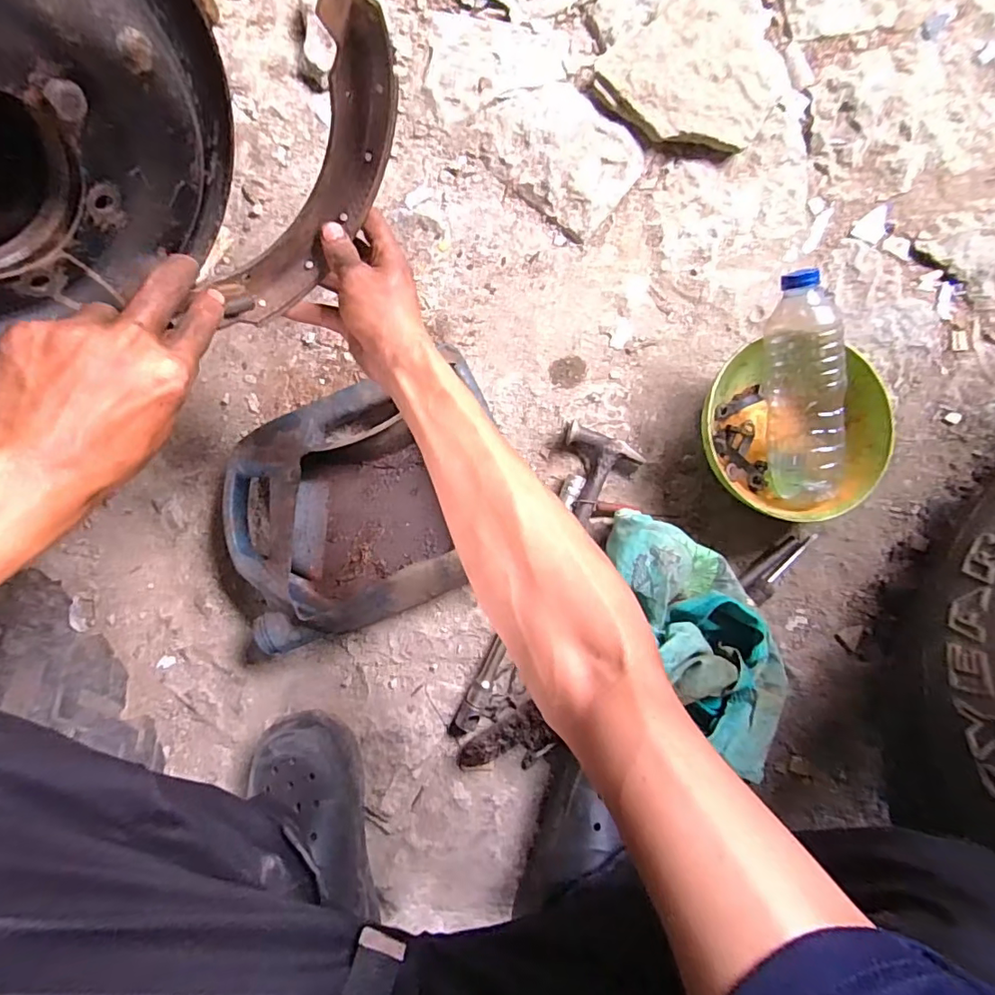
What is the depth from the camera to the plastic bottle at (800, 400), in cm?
53.5
